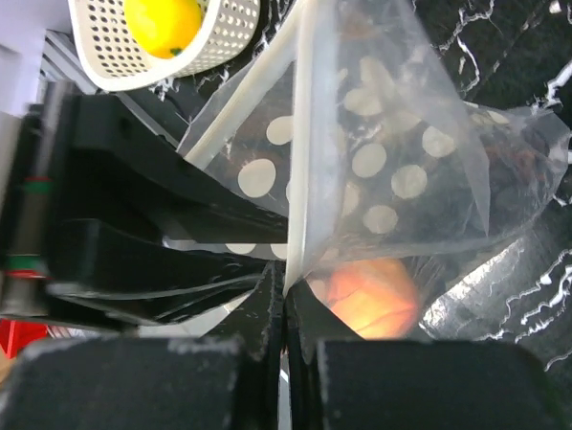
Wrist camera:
further back: the spot at pixel <50, 292> or the spot at pixel <498, 3>	the spot at pixel <498, 3>
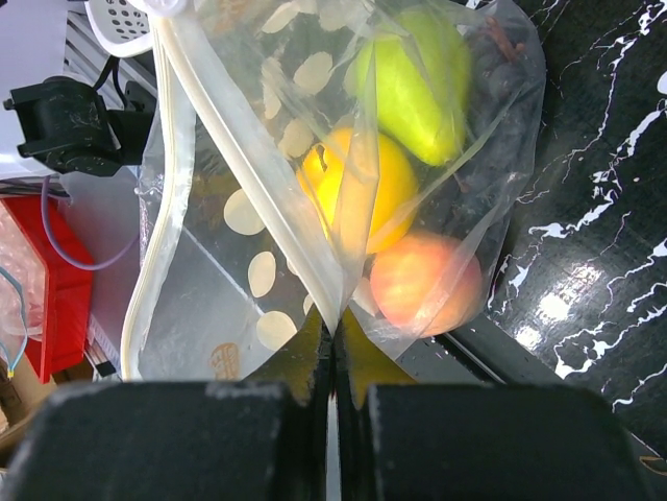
further back: the spot at pixel <49, 88> or the spot at pixel <468, 137>	the spot at pixel <49, 88>
